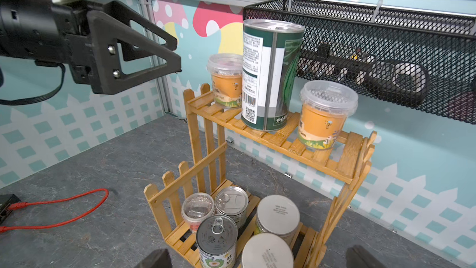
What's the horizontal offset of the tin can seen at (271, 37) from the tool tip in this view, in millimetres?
About 14 millimetres to the right, I think.
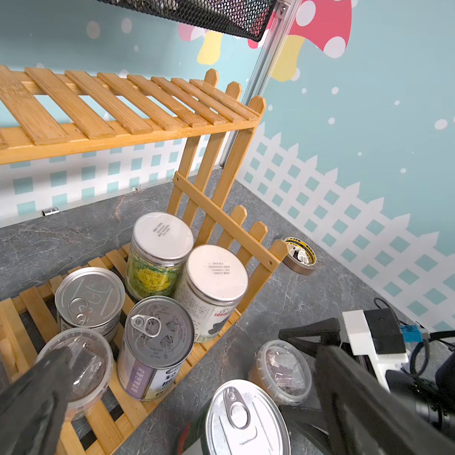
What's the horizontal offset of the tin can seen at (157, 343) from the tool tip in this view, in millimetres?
About 33 millimetres to the left, I think.
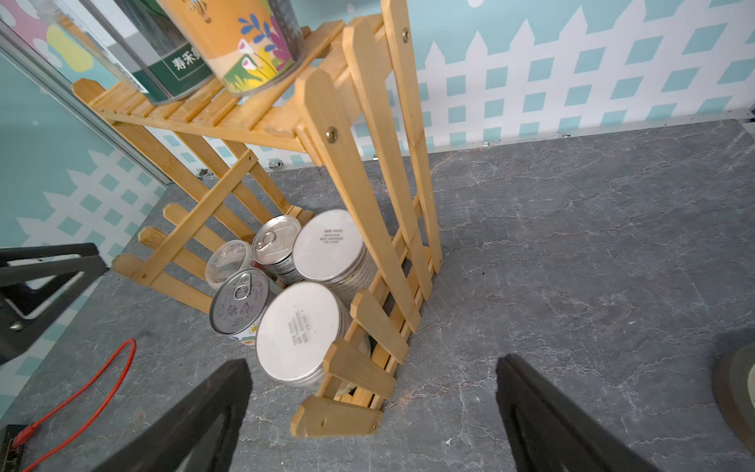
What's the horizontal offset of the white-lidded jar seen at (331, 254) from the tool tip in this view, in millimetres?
About 45 millimetres to the left, I think.
